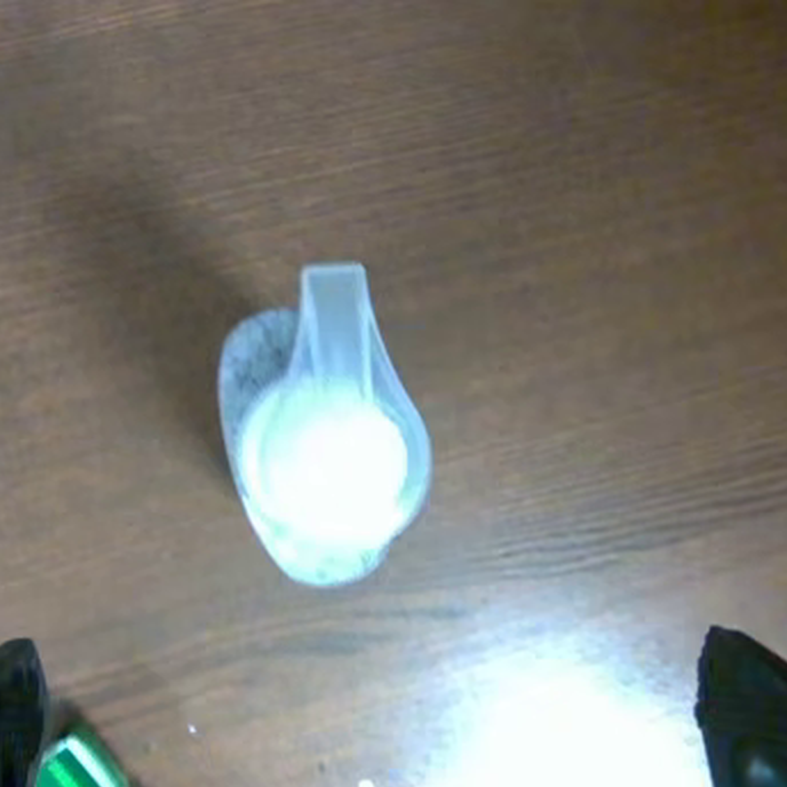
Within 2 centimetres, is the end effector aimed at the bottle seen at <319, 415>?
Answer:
Yes
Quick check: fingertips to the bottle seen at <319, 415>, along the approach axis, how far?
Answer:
Looks like 2.5 inches.
